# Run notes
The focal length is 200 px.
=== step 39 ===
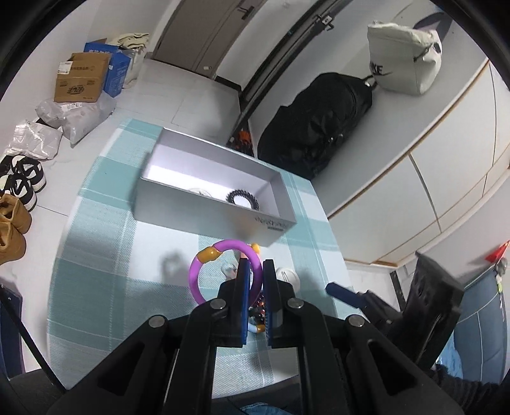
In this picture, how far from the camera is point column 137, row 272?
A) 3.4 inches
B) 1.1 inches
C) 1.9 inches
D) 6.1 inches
D
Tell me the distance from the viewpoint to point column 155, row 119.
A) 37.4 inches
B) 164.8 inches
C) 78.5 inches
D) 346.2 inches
A
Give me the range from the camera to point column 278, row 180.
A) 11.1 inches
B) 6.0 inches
A
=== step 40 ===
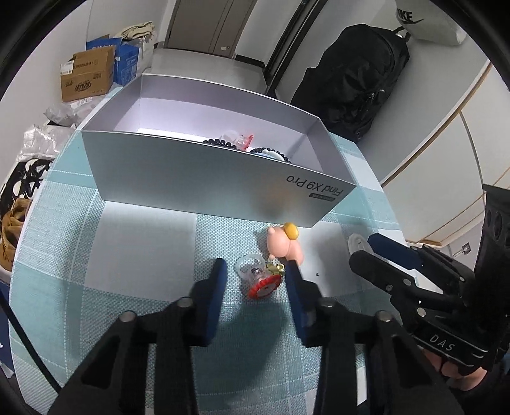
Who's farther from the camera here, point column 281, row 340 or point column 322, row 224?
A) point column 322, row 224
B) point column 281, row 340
A
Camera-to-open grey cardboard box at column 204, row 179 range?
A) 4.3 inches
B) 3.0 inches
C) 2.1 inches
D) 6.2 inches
A
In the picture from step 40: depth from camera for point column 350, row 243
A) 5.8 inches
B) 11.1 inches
A
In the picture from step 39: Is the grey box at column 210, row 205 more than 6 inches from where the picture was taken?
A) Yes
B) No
A
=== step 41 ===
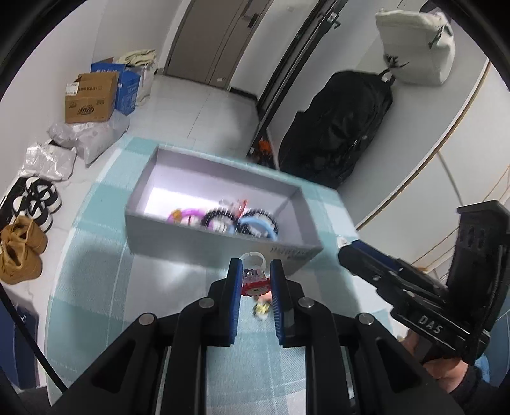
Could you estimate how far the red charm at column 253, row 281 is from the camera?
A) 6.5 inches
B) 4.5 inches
B
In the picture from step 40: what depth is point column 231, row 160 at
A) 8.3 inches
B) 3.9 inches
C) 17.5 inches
B
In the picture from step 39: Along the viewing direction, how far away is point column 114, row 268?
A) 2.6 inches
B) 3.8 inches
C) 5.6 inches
C
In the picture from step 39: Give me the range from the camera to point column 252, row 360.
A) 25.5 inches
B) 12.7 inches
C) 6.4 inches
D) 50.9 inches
C
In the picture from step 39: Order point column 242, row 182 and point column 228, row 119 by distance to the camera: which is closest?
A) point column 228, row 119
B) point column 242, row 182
B
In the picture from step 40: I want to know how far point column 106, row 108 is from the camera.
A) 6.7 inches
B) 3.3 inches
B
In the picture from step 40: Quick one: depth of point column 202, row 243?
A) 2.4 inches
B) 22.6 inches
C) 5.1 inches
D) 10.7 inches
C
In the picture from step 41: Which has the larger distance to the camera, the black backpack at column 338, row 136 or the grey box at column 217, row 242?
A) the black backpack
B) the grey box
A
